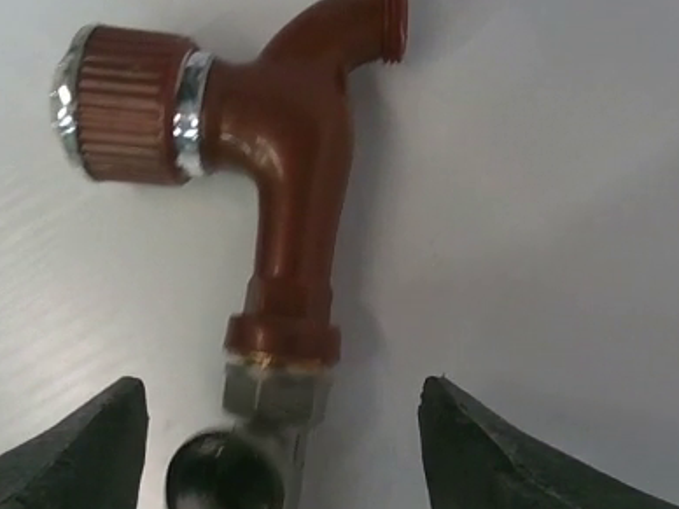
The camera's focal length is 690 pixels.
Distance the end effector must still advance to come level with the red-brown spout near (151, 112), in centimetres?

About 5.4 cm along the axis.

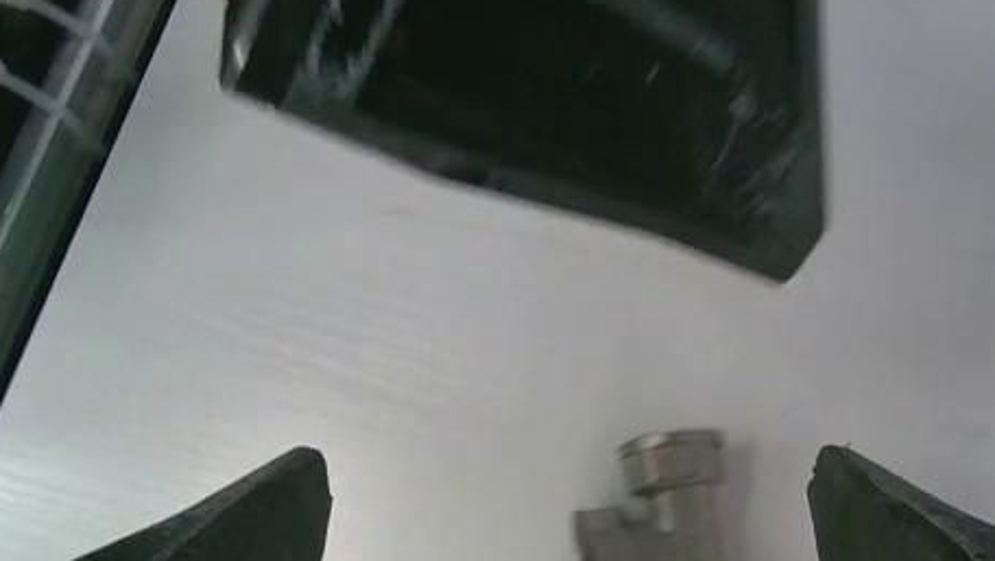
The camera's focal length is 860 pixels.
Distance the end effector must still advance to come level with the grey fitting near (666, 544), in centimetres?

About 1.0 cm along the axis.

